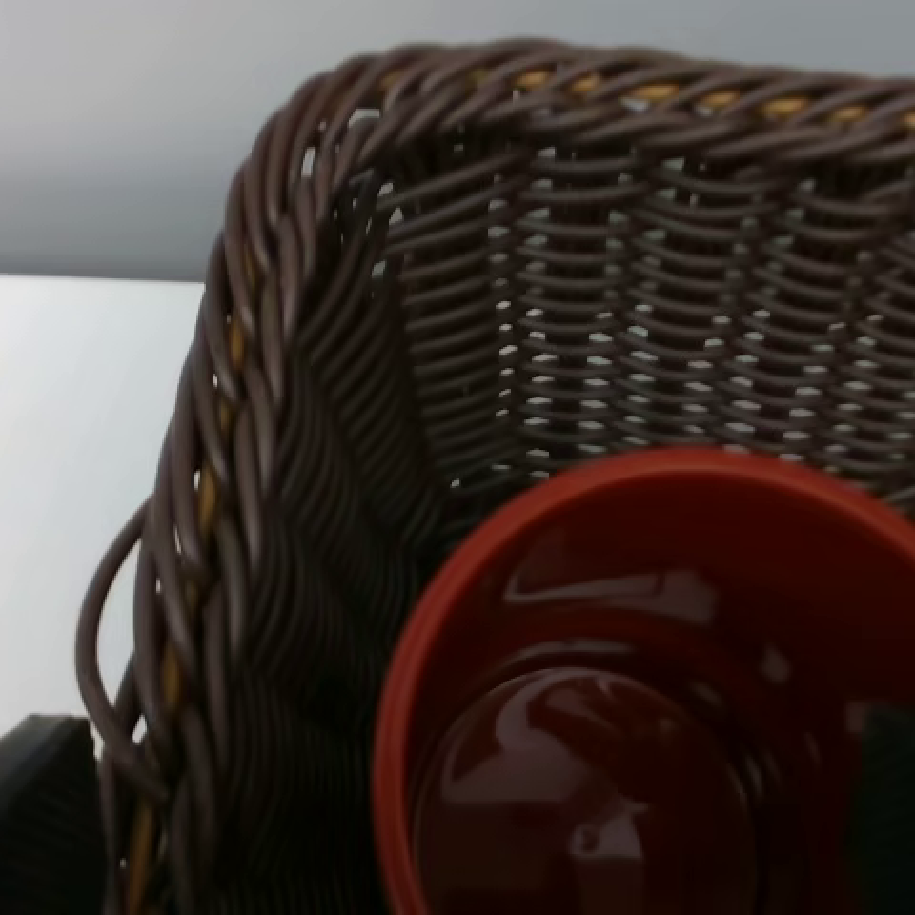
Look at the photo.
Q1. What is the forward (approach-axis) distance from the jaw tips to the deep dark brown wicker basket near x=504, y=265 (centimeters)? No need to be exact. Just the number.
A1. 10

